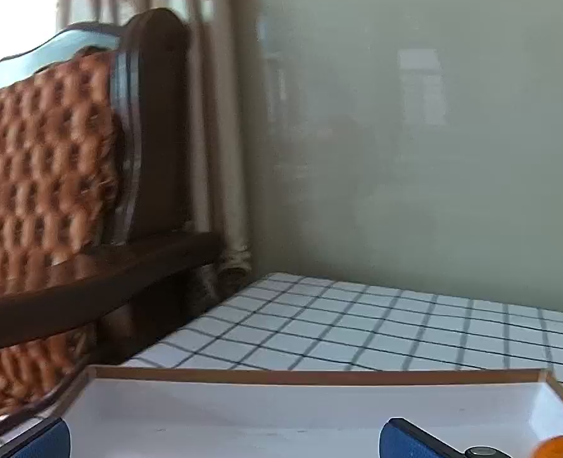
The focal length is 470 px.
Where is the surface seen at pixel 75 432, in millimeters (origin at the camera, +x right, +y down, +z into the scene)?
(-130, 128, 260)

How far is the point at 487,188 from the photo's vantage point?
0.589 m

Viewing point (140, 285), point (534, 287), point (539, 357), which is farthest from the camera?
point (534, 287)

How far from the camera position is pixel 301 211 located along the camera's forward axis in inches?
27.98

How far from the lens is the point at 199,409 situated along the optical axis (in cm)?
30.6

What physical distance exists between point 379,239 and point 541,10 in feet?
1.334

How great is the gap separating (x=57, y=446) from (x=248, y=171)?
25.37 inches

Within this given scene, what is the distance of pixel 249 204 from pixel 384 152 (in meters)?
0.228

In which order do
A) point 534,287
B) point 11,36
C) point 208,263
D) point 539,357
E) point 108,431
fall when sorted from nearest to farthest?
point 108,431
point 539,357
point 534,287
point 208,263
point 11,36

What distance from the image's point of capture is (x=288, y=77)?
0.683 m

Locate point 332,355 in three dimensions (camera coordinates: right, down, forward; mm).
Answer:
(49, 118, 433)

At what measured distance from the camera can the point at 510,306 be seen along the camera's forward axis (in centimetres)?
55.3

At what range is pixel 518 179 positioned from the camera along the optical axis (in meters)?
0.570

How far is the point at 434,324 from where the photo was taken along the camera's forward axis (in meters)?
0.507

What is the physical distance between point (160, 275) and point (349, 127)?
13.01 inches

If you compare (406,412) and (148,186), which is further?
(148,186)

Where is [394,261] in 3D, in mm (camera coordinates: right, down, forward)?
(160, 43, 659)

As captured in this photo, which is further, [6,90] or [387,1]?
[6,90]

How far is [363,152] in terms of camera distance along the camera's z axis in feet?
2.156

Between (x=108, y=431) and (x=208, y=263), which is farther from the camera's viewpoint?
(x=208, y=263)

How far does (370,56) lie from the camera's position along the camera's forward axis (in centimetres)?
62.8

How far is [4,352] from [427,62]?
76.0cm

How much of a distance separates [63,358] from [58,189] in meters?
0.237
